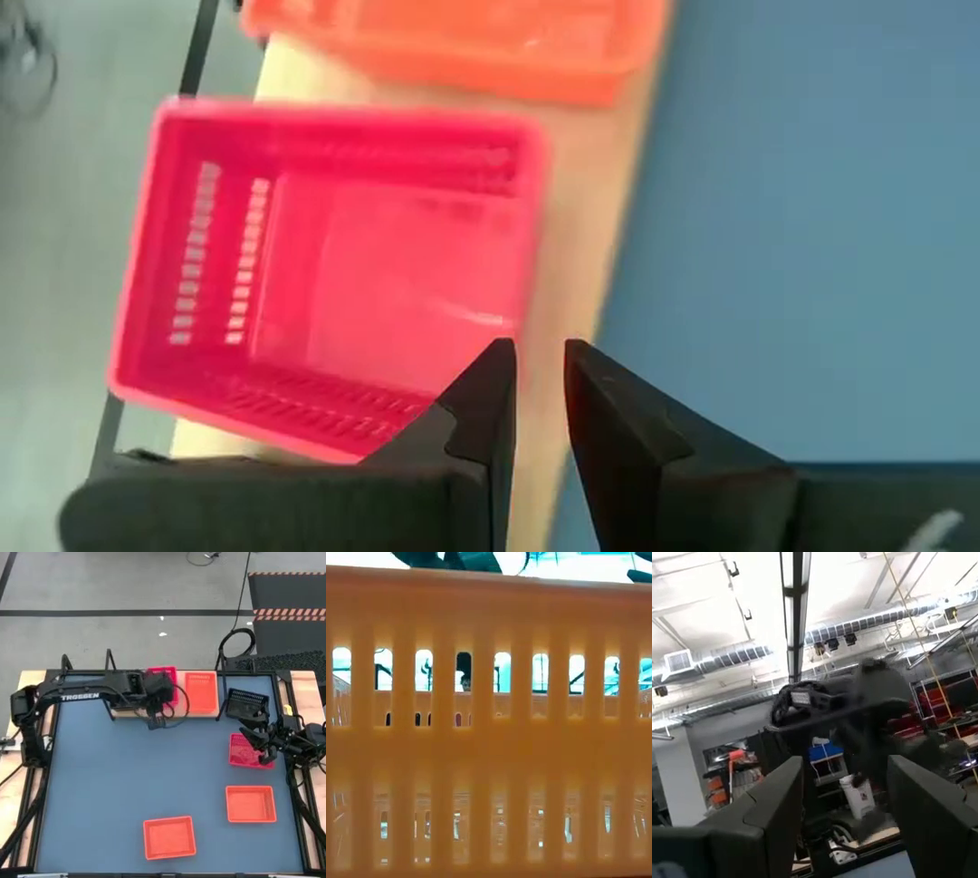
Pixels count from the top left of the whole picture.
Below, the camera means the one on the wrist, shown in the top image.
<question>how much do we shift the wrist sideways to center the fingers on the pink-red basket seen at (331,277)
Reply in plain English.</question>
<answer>To line the gripper up with the pink-red basket seen at (331,277), it needs to move 8.6 cm to the left.</answer>
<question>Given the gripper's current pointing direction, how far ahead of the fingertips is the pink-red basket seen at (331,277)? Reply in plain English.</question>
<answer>Along where the gripper points, the separation between its tips and the pink-red basket seen at (331,277) is 11.9 cm.</answer>
